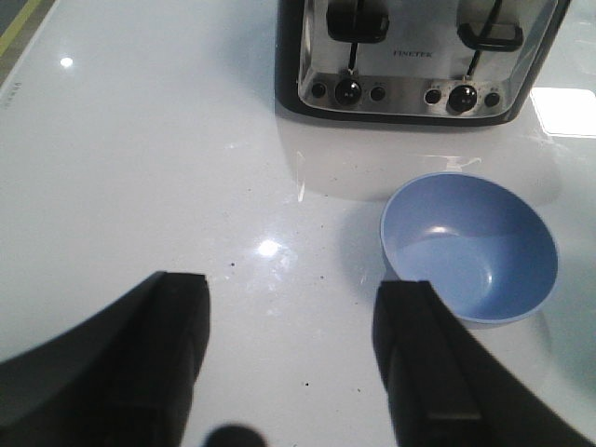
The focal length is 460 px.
Question: How far from the camera would you say the point at [291, 47] is?
[A] 432 mm [B] 709 mm
Answer: A

Question: Find the distance between the point at [424, 375] and the camera.
[A] 81 mm [B] 115 mm
Answer: A

Question: What's the range from the camera to the point at [477, 401]?
[A] 74 mm [B] 42 mm [C] 132 mm
Answer: A

Question: Between the point at [209, 182] and the point at [477, 401], how far is it?
[A] 1771 mm [B] 836 mm [C] 394 mm [D] 3752 mm
Answer: C

Question: Measure how far the point at [424, 375] and the point at [291, 47] are from each other.
[A] 395 mm [B] 240 mm [C] 650 mm [D] 1071 mm
Answer: A

Question: Tell me the distance from the viewpoint to the point at [139, 235].
[A] 409 mm [B] 867 mm
Answer: A

Question: How much distance separates the camera from the point at [235, 227]?
[A] 778 mm [B] 417 mm
Answer: B

Question: quick check: the point at [507, 217] or the point at [209, 182] closer to cam?
[A] the point at [209, 182] [B] the point at [507, 217]
Answer: B

